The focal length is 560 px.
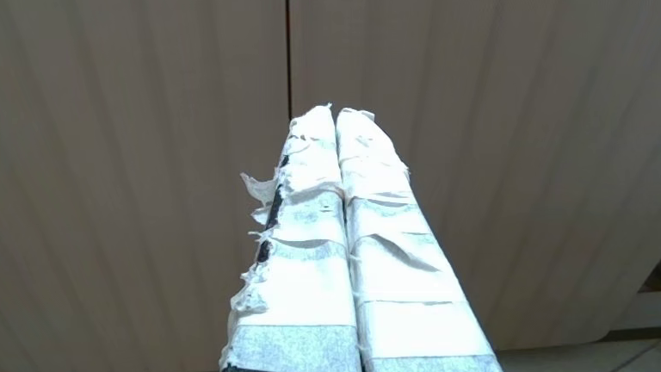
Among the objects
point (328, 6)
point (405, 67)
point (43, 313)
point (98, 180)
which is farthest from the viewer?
point (43, 313)

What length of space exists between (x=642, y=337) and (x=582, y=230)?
389 mm

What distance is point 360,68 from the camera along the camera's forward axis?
1.398 feet

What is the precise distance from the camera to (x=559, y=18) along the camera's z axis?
41.8cm

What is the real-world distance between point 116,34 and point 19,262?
0.304 metres

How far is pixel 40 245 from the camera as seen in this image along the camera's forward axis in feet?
1.759

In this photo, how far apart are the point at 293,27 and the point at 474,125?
0.185 metres

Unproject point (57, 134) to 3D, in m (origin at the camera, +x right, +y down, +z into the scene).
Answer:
(-0.220, -0.041, 0.435)

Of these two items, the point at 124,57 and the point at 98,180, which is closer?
the point at 124,57

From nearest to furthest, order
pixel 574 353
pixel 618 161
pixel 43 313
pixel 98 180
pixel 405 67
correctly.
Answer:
1. pixel 405 67
2. pixel 98 180
3. pixel 618 161
4. pixel 43 313
5. pixel 574 353

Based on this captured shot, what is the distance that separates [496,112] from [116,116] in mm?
308

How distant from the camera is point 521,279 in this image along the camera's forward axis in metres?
0.679

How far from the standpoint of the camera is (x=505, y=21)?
1.358ft

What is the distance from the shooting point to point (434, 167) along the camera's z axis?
0.519 m

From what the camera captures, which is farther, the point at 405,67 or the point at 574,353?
the point at 574,353

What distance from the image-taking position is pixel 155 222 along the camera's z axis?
52.7 cm

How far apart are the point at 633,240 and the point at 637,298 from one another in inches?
8.51

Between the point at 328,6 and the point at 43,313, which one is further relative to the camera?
the point at 43,313

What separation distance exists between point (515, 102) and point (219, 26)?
9.79 inches

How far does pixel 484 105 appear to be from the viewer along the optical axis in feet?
1.546

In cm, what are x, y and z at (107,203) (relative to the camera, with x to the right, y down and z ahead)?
(-20.4, 1.6, 50.1)

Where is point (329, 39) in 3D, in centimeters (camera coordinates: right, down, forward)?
(-0.2, -10.6, 40.4)

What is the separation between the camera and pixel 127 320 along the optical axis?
0.650 meters
